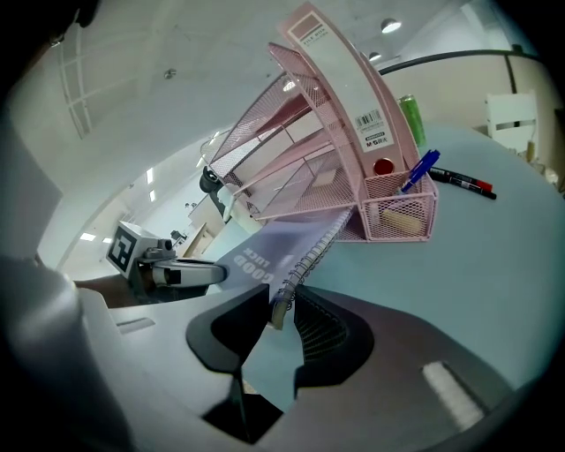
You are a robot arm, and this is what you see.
Q1. What is the distance between the camera and the spot at [346, 278]? Round it. Tell me briefly.
A1. Around 7 in.

Q2. Under 4 in from the camera, the spot at [365, 172]? Reply YES or NO.
A2. NO

Q3. Is it the spot at [272, 318] or the spot at [372, 288] that's farther from the camera? Answer in a sentence.
A3. The spot at [372, 288] is further away.

Q4. Give the depth of the spot at [223, 247] relative to the camera. Round it. Answer in a sentence.
A4. It's 20 in away.

Q5. Taking depth into account, what's the distance between the spot at [388, 116] and the spot at [272, 318]? Round it. Answer in a sentence.
A5. It comes to 10 in.

Q6. which of the spot at [388, 116] and the spot at [331, 284] does the camera see from farther away
Answer in a sentence.
A6. The spot at [331, 284] is farther.

Q7. How much is the distance from the spot at [365, 172] to the spot at [223, 247]? Round it. Tell me briefly.
A7. Roughly 21 in.

